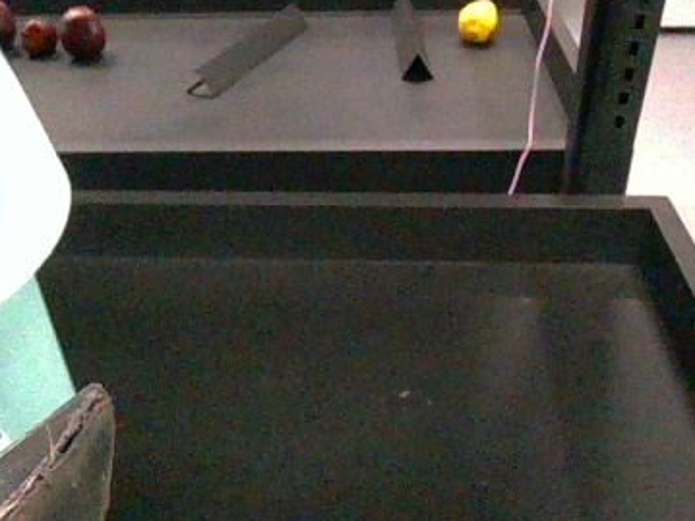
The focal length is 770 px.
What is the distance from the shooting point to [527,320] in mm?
734

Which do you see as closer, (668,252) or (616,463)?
(616,463)

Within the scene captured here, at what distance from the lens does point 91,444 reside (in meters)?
0.092

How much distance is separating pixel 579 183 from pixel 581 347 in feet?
0.660

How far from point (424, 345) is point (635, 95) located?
1.050 ft

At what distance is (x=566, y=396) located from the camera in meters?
0.653

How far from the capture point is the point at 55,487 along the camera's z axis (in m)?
0.082

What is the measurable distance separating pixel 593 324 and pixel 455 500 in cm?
24.8

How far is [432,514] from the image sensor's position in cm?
56.1

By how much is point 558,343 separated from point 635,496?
0.570 feet

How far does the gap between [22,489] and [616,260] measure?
2.599 feet

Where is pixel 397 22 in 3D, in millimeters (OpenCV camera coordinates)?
(91, -428, 1375)

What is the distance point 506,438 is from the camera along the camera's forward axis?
617mm

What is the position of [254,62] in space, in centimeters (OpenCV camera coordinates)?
(-15.3, -32.8, 127.7)

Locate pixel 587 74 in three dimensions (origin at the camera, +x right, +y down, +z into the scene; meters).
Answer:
(0.240, -0.186, 0.759)

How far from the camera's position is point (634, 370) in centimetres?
67.4

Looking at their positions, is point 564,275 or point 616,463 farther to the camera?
point 564,275

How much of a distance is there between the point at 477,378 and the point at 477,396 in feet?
0.070

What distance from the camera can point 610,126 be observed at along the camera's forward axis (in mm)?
762

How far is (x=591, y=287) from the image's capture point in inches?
30.47
